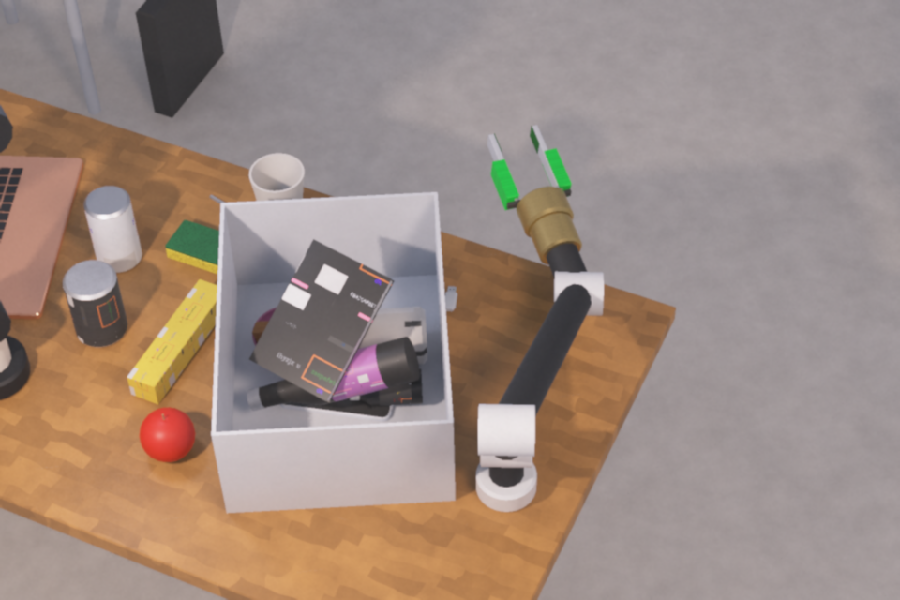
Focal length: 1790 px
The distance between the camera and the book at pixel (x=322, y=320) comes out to two hundred thirty-seven centimetres.
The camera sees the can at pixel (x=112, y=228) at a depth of two hundred fifty-five centimetres.
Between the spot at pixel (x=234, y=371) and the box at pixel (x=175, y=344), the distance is nine centimetres.
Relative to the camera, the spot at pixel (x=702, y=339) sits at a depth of three hundred forty-seven centimetres.
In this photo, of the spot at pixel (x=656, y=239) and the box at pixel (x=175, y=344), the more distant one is the spot at pixel (x=656, y=239).
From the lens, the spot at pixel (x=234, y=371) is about two hundred fifty centimetres away.
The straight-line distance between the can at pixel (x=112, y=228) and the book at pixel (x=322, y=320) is thirty-eight centimetres.
